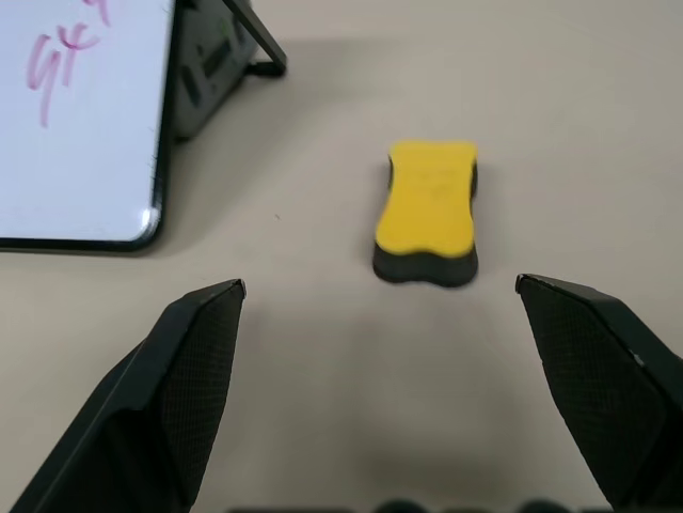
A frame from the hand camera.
Prompt: Test: the eraser width greater than 5 cm?
Response: no

